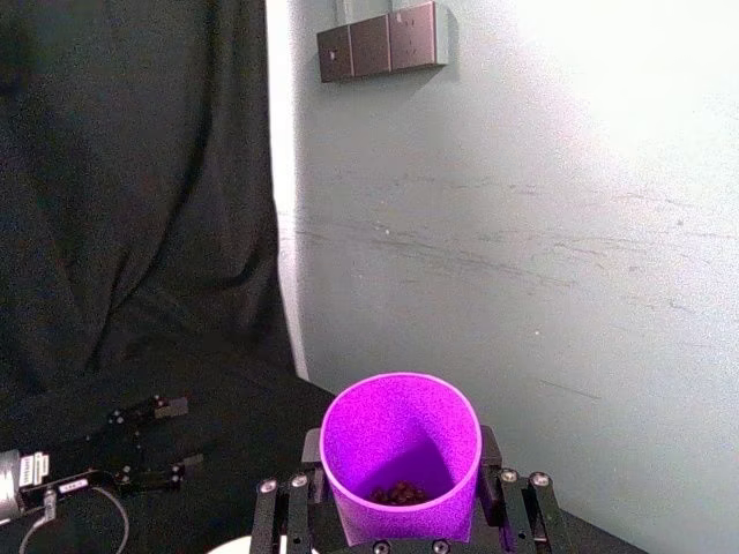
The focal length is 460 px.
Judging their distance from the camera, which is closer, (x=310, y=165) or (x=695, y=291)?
(x=695, y=291)

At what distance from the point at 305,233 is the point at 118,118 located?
18.11 inches

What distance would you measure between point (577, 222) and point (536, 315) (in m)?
0.172

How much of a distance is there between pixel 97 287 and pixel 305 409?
1.470 ft

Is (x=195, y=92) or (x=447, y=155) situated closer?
(x=447, y=155)

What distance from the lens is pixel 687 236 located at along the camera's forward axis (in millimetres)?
577

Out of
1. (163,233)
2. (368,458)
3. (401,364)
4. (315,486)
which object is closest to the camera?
(315,486)

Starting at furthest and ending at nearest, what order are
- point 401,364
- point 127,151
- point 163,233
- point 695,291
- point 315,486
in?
1. point 401,364
2. point 163,233
3. point 127,151
4. point 695,291
5. point 315,486

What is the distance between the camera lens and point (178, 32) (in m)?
0.794

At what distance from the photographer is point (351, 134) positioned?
0.908 m

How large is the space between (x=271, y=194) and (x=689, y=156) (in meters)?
0.747

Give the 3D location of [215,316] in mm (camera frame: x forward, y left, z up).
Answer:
(956, 323, -83)

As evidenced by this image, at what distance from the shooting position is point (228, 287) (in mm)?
959

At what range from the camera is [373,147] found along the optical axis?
88.1cm

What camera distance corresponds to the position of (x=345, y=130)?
3.012 ft

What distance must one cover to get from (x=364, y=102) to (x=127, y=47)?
0.413 meters

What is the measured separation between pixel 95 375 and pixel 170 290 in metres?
0.199

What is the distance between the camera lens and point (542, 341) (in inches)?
29.92

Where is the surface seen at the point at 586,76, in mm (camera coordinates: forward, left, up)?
(601, -290, 268)

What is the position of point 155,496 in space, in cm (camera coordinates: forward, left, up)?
(53.3, 25.3, -26.0)

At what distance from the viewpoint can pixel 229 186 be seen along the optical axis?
2.985ft

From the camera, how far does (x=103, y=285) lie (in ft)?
2.661

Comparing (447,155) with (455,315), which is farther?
(455,315)
